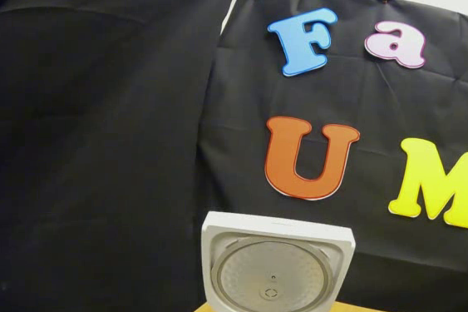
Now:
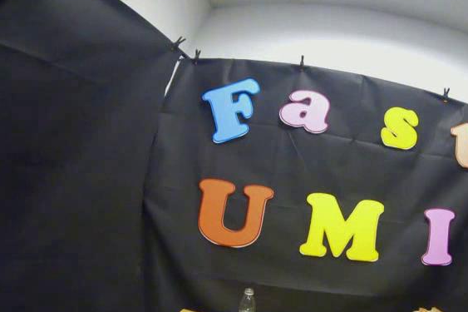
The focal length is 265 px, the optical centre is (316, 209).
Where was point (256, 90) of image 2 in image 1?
[333, 19]
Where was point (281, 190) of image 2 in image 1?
[369, 131]
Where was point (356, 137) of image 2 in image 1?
[459, 77]
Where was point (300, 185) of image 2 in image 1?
[393, 128]
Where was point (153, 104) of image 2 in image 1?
[207, 38]
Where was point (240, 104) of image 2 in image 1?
[315, 34]
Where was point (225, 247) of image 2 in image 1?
[297, 199]
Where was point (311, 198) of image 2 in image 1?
[406, 143]
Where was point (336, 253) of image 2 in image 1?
[431, 214]
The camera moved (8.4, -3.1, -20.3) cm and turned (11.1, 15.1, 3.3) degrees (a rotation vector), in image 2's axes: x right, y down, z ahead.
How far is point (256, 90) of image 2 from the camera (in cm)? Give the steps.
Same point in image 1: (333, 19)
Lens distortion: too large to triangulate
Depth by eye ~ 111.7 cm
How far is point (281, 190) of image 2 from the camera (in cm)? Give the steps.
Same point in image 1: (369, 131)
Lens distortion: too large to triangulate
Depth by eye ~ 109.0 cm
